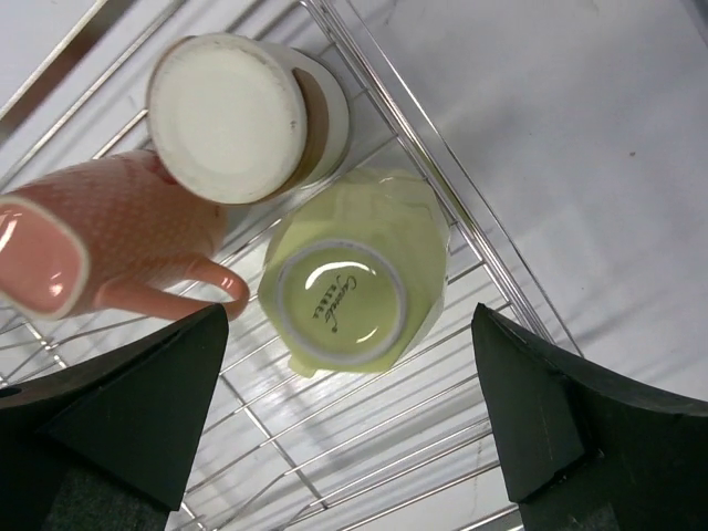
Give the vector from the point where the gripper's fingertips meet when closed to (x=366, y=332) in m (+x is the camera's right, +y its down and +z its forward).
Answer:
(0.007, 0.006, 0.006)

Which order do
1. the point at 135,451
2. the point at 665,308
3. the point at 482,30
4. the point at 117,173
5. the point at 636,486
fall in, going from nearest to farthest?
the point at 636,486 → the point at 135,451 → the point at 117,173 → the point at 482,30 → the point at 665,308

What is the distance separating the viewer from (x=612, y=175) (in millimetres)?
254

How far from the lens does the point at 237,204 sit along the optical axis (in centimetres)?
18.0

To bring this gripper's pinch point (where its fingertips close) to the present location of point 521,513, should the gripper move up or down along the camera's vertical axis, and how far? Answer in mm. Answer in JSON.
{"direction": "down", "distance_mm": 43}

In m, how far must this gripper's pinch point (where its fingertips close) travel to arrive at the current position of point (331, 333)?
0.013

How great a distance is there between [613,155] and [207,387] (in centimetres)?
24.9

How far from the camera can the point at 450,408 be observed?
0.313 meters

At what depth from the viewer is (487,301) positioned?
0.938 ft

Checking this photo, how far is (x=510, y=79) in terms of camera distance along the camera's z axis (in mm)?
249

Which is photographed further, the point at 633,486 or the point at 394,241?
the point at 394,241

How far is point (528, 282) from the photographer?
279mm

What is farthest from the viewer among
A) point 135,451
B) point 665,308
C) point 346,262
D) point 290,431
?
point 290,431

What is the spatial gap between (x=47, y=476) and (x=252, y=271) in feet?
0.796

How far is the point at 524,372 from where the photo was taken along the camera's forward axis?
101mm

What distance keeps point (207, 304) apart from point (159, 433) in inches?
4.62

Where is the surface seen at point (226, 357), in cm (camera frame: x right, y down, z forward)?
(-10.4, 7.2, 33.1)

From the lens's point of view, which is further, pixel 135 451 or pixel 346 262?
pixel 346 262

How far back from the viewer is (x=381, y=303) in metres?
0.151

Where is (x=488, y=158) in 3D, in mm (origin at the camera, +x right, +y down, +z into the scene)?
(76, -63, 263)

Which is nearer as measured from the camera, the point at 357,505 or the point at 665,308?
the point at 665,308

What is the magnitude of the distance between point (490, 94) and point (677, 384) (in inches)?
8.81

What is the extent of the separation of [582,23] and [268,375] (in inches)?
12.00

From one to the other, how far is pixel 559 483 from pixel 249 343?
27.1 cm

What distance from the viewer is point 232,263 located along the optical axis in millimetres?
307

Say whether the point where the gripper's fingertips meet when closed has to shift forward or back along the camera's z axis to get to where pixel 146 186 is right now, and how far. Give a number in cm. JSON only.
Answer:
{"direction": "forward", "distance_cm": 6.3}

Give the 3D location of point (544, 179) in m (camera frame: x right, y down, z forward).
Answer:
(0.110, -0.050, 0.261)
